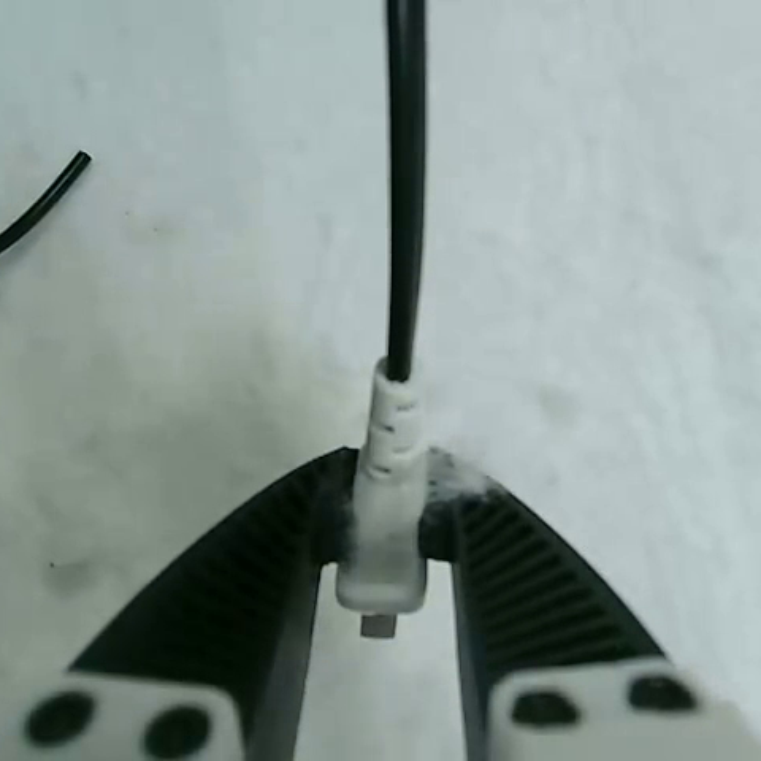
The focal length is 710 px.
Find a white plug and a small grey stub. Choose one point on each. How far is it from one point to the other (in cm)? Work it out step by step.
White plug: pixel (381, 574), depth ≈ 12.5 cm
Small grey stub: pixel (381, 630), depth ≈ 13.8 cm
Gap in the image plane ≈ 1.4 cm
Depth gap = 13.8 - 12.5 = 1.3 cm
Distance = √(gap in the image plane² + depth gap²) = √(1.4² + 1.3²) = 1.9 cm
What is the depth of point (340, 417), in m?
0.175
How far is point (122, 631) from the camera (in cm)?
8.7
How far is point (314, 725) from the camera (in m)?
0.167
